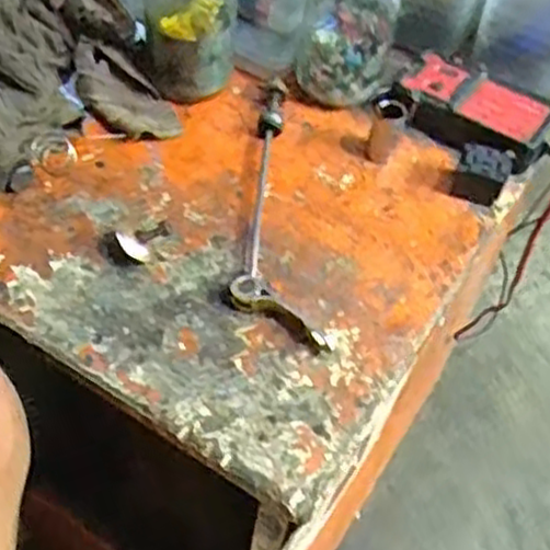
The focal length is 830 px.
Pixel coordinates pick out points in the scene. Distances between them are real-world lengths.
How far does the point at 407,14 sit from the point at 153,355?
0.351 meters

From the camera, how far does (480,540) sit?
2.952ft

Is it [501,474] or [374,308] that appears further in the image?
[501,474]

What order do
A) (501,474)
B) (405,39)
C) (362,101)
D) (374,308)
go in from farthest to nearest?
(501,474), (405,39), (362,101), (374,308)

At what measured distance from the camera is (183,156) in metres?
0.555

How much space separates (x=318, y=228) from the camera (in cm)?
52.4

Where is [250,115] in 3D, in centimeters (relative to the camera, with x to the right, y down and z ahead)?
(-1.7, -11.1, 57.4)

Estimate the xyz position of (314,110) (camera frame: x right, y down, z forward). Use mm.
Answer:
(28, -117, 585)

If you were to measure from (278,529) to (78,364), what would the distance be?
0.461 ft

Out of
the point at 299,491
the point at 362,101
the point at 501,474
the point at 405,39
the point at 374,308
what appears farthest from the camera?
the point at 501,474

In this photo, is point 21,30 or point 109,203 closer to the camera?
point 109,203

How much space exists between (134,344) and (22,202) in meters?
0.130

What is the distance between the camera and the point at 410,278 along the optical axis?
0.500 m

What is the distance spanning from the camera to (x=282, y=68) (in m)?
0.605

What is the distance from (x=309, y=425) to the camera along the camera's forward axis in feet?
1.429

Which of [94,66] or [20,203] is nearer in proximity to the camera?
[20,203]

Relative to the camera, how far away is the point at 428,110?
56.3 centimetres

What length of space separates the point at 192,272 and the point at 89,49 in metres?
0.186

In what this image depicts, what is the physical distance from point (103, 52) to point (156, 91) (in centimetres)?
4.4

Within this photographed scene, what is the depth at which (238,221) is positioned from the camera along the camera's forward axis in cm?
52.0

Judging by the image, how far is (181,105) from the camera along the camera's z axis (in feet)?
1.890

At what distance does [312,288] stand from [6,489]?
8.03 inches

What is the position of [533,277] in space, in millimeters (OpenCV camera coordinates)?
(353, 4, 1139)
